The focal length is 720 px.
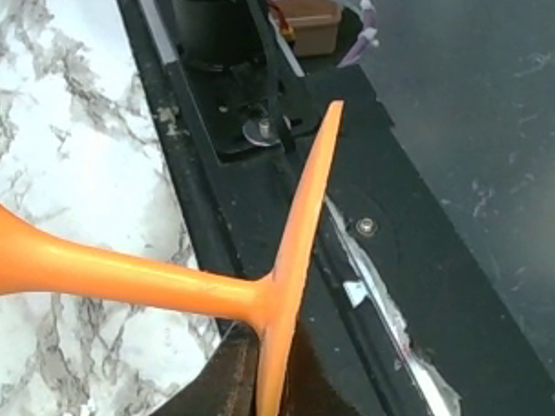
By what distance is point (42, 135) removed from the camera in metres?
0.482

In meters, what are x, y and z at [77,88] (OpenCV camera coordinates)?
(-0.140, -0.083, 0.512)

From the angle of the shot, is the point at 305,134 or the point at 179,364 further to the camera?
the point at 305,134

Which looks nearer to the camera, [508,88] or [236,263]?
[236,263]

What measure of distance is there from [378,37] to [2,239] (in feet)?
1.425

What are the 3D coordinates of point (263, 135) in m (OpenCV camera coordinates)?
(-0.008, -0.045, 0.456)

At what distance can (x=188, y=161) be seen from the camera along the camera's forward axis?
0.461 meters

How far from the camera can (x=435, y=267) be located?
0.392m

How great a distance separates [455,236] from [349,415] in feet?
1.067

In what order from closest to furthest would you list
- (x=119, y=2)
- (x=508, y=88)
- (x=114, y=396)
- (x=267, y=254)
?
1. (x=114, y=396)
2. (x=267, y=254)
3. (x=508, y=88)
4. (x=119, y=2)

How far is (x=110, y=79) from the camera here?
0.516m

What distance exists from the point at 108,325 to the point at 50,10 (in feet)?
0.989

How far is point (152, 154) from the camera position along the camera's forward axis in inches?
18.33

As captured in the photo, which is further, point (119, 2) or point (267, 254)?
point (119, 2)

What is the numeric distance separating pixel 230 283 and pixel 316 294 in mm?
267

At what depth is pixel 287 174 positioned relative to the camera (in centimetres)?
44.3

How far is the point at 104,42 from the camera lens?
54.3 centimetres

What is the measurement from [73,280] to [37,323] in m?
0.282

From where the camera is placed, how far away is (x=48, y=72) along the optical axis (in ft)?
1.719

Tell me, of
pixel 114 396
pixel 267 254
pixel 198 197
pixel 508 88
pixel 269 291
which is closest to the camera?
pixel 269 291

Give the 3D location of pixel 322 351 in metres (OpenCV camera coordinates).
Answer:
(0.023, 0.074, 0.367)

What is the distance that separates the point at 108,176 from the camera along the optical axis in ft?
1.492

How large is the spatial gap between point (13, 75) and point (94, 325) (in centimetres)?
22.9
